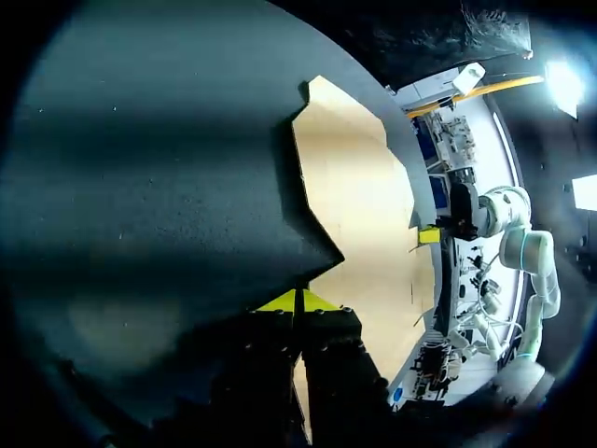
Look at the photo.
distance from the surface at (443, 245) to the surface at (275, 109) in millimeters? It comes to 1475 mm.
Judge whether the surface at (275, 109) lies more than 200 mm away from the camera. no
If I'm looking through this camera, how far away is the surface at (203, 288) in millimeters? That's 79 mm.
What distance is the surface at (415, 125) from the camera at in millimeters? It's about 3374 mm away.
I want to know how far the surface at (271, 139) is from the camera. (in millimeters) It's about 123 mm away.
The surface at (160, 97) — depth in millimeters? 73 mm from the camera.
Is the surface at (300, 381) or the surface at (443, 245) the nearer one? That's the surface at (300, 381).
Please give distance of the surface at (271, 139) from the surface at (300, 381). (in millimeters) ~162 mm
